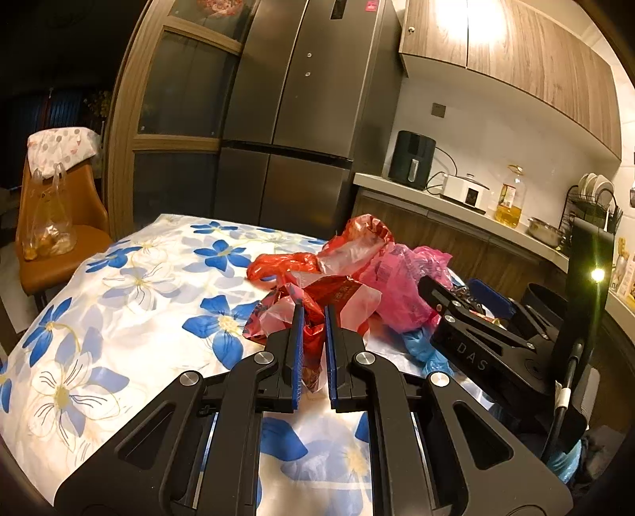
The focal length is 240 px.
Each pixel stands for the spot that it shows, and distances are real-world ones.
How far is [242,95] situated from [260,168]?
1.369 feet

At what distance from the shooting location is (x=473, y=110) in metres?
1.065

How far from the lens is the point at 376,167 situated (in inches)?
48.86

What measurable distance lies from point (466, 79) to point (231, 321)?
1.529 metres

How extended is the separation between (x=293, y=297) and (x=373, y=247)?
159mm

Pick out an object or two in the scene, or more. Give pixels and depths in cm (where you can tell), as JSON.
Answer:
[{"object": "flowered table", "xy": [119, 302], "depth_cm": 19.6}, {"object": "crumpled red-and-white bag", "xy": [349, 294], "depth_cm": 13.7}, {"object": "orange chair", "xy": [87, 244]}]

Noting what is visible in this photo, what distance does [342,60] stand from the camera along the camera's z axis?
2.416ft

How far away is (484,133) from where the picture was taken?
1.078 meters

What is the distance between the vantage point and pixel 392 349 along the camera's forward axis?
254 millimetres

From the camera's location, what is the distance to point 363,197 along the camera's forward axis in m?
1.005

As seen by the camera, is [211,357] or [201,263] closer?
[211,357]

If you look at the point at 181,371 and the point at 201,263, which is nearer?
the point at 181,371

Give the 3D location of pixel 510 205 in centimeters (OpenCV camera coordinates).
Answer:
(103.9, -25.0, 95.4)

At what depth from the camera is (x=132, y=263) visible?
0.271 m

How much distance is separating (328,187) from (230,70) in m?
0.914

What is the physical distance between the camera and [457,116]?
112.7 centimetres

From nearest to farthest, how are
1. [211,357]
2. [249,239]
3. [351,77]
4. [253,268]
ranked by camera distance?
[211,357], [253,268], [249,239], [351,77]

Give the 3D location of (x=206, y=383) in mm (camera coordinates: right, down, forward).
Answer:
(-37, 45, 68)
